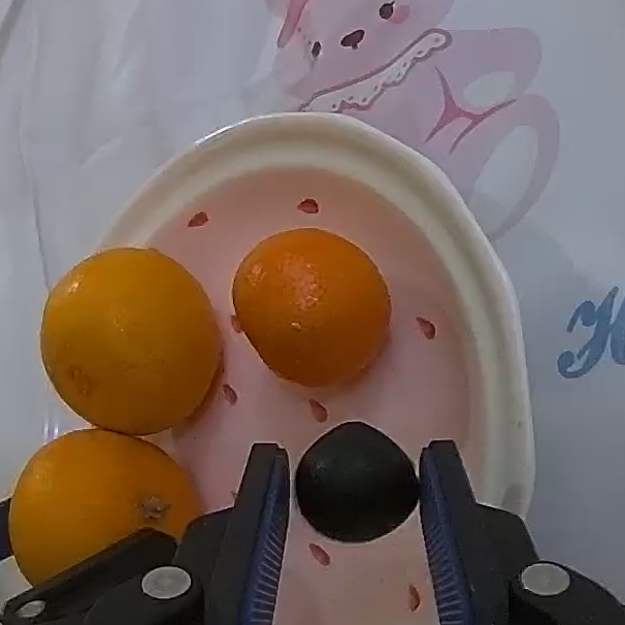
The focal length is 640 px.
**Question:** If the oranges were packed so it is in the same image column as the tangerine at [310, 304], would that mean pushing it left?
A. no B. yes
**Answer:** A

**Question:** Which way should the plate at [478, 276] slide to reach the farther side edge of the photo, right or left?
A. right B. left
**Answer:** B

**Question:** Turning the image 90 degrees counterclockwise, in which half would the oranges land, bottom or top?
A. bottom B. top
**Answer:** A

